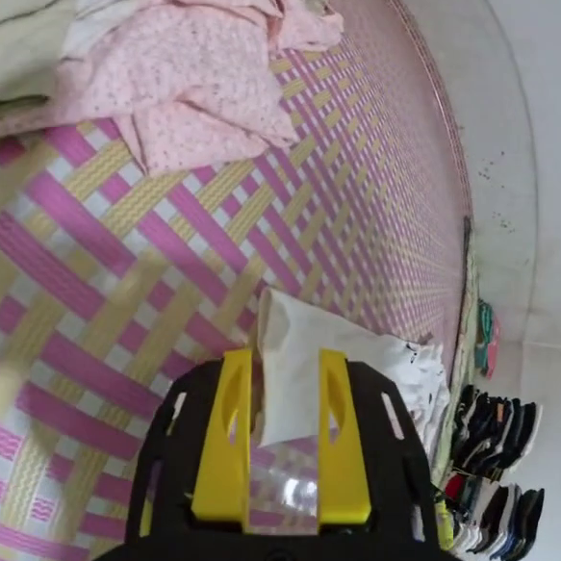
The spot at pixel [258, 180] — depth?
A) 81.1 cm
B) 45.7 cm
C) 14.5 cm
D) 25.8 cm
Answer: D) 25.8 cm
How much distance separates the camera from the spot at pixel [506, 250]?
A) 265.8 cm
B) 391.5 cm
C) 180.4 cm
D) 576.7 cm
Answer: C) 180.4 cm
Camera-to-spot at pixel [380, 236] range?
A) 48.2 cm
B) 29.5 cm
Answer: A) 48.2 cm
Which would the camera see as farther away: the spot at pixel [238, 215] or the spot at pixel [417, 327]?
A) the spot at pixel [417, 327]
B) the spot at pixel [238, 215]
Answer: A) the spot at pixel [417, 327]
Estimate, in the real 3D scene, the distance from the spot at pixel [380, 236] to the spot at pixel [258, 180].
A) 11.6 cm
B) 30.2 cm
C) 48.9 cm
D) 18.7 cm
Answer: B) 30.2 cm
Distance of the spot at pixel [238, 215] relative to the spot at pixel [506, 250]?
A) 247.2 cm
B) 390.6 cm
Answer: A) 247.2 cm
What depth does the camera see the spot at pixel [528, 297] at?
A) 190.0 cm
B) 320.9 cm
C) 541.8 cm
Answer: A) 190.0 cm
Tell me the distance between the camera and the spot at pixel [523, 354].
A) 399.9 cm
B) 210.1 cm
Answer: B) 210.1 cm
